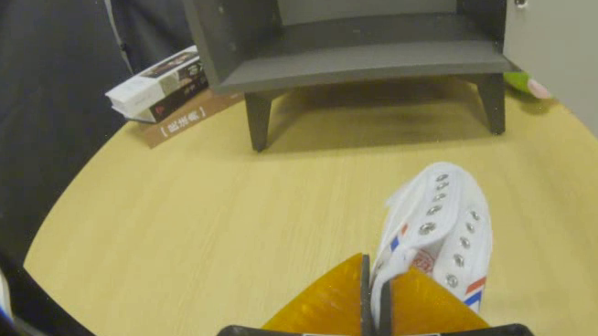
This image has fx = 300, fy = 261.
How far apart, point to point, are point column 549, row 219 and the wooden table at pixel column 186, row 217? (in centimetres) 42.1 cm.
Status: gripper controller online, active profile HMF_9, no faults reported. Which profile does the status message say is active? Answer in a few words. HMF_9
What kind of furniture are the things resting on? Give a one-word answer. Table
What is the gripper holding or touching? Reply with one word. Shoe
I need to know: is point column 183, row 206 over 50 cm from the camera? No.
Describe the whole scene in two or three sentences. A gripper with orange fingers is at a white shoe with metal eyelets and red and blue marks, above a light wood-coloured surface. Behind it stands a dark grey shelf or rack on short legs. Some books or boxes lie to the left of the rack, and dark fabric hangs at the far left.
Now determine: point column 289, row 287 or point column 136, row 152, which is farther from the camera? Point column 136, row 152.
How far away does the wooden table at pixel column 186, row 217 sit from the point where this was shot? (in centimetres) 35.4 cm.
